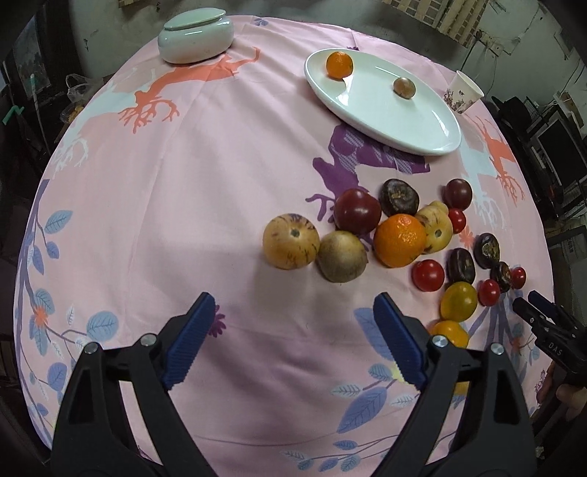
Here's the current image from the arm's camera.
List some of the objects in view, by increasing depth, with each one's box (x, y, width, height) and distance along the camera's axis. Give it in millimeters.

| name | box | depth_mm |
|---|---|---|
| brown-green round fruit | [263, 214, 57, 56] | 156 |
| yellow-green round fruit | [440, 281, 38, 42] | 160 |
| brown-green round fruit | [317, 230, 51, 53] | 163 |
| orange tangerine | [373, 214, 54, 54] | 165 |
| red cherry tomato | [412, 259, 33, 33] | 176 |
| dark dried mushroom | [446, 248, 30, 36] | 182 |
| dark dried mushroom | [379, 179, 40, 38] | 199 |
| red cherry tomato | [448, 208, 18, 26] | 203 |
| orange tangerine | [326, 51, 27, 29] | 255 |
| white oval plate | [304, 49, 158, 106] | 275 |

